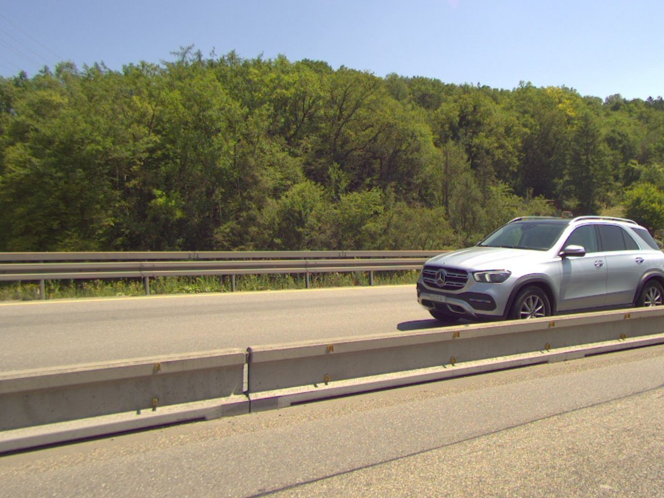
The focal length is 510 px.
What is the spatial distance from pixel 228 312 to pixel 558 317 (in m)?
5.15

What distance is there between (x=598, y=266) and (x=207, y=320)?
6.18 m

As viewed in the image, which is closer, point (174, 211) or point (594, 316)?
point (594, 316)

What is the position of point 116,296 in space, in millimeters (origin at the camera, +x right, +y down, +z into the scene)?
(-4249, 906, 10174)

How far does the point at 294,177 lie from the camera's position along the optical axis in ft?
201

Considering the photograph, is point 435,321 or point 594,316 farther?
point 435,321

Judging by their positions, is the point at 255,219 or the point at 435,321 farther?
the point at 255,219

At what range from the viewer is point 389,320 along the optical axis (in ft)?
27.1

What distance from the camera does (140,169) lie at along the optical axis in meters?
55.5

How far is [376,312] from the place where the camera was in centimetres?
896

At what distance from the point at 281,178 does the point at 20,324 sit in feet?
172

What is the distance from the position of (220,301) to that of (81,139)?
54.2 m

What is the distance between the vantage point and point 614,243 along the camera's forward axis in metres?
8.01

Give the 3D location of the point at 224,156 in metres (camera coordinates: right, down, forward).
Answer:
(-11.99, -9.89, 56.74)

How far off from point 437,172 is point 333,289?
5793cm

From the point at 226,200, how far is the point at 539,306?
163 feet

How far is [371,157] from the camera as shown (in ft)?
243

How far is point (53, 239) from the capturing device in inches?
2143

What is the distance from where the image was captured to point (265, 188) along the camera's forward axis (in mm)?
56010

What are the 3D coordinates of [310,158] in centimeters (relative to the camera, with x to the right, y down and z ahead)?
(-281, -1170, 6827)

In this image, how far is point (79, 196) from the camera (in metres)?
55.3

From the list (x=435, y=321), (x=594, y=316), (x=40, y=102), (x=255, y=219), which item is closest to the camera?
(x=594, y=316)

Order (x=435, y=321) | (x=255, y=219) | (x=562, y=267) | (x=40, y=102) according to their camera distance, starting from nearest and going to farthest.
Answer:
(x=562, y=267), (x=435, y=321), (x=255, y=219), (x=40, y=102)
